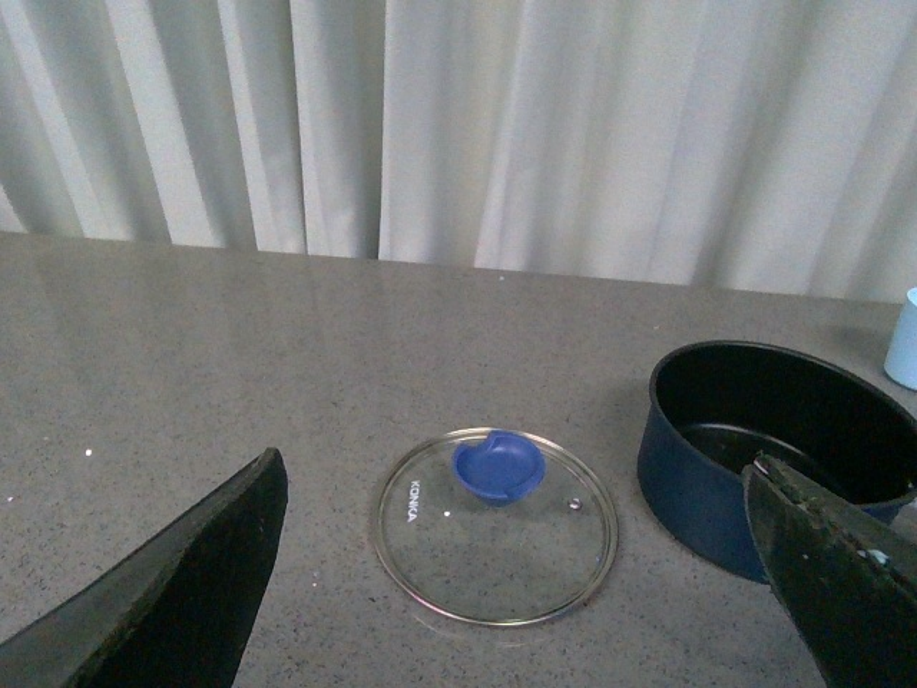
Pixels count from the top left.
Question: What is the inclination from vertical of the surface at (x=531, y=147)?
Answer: Approx. 3 deg.

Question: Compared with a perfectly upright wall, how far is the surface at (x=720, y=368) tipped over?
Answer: Approx. 2 deg.

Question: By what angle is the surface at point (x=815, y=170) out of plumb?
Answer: Approx. 4 deg.

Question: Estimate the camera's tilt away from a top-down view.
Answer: Approx. 59 deg.

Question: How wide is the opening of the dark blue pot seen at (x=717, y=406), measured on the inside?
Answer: Approx. 15.4 cm.

